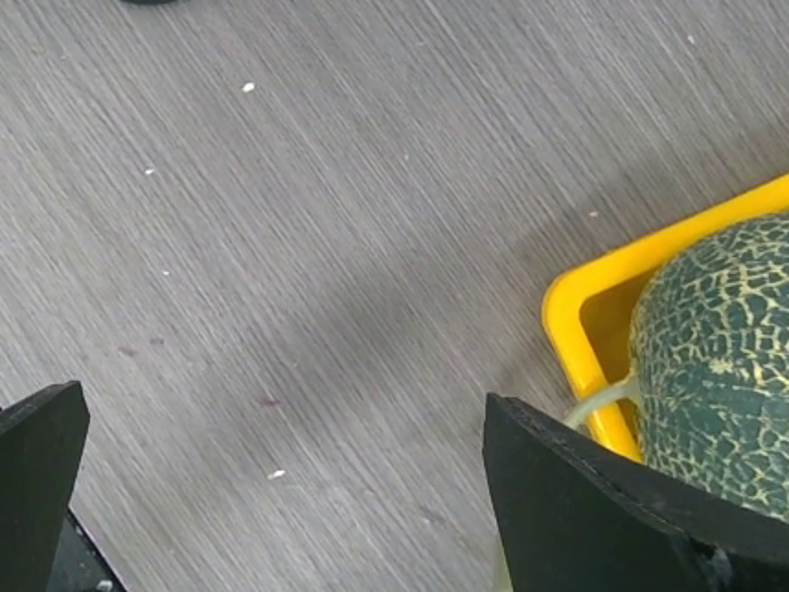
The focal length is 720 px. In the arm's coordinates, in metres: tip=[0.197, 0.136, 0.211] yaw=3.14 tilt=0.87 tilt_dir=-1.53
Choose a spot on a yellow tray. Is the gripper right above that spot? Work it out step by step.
Yellow tray: pixel (591, 300)
Where the gripper would land: (311, 358)
Error right in the image: about 0.114 m
Error up in the image: about 0.026 m
Image right, in the arm's axes = (cos(yaw), sin(yaw)) = (cos(3.14), sin(3.14)) = (-1.000, 0.002)
Image up, in the arm's axes = (-sin(yaw), cos(yaw)) = (-0.002, -1.000)
Move = error right * image right + error up * image up = 0.114 * (-1.000, 0.002) + 0.026 * (-0.002, -1.000) = (-0.114, -0.026) m
New position = tip + move = (0.197, 0.136) + (-0.114, -0.026) = (0.083, 0.110) m
Length of the move = sqrt((-0.114)^2 + (-0.026)^2) = 0.117 m
Lined up (within 0.02 m)? 0.117 >= 0.02, so no
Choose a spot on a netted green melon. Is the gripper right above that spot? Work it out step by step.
Netted green melon: pixel (751, 387)
Where the gripper would land: (311, 358)
Error right in the image: about 0.131 m
Error up in the image: about 0.000 m
Image right, in the arm's axes = (cos(yaw), sin(yaw)) = (cos(3.14), sin(3.14)) = (-1.000, 0.002)
Image up, in the arm's axes = (-sin(yaw), cos(yaw)) = (-0.002, -1.000)
Move = error right * image right + error up * image up = 0.131 * (-1.000, 0.002) + 0.000 * (-0.002, -1.000) = (-0.131, 0.000) m
New position = tip + move = (0.197, 0.136) + (-0.131, 0.000) = (0.066, 0.136) m
Length of the move = sqrt((-0.131)^2 + 0.000^2) = 0.131 m
Lined up (within 0.02 m)? 0.131 >= 0.02, so no
